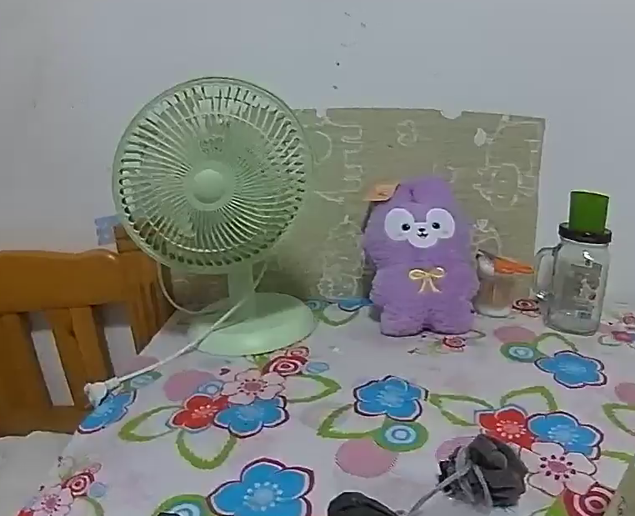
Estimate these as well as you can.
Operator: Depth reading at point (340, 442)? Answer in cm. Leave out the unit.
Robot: 43.0
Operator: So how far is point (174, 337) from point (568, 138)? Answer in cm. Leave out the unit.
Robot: 63.4
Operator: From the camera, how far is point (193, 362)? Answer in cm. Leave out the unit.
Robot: 60.2
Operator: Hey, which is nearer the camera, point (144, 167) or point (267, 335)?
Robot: point (144, 167)
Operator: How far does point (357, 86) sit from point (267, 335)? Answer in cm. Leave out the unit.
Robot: 36.7
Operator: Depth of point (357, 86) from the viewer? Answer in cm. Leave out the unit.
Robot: 70.7
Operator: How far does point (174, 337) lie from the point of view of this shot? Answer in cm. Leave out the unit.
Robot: 68.1
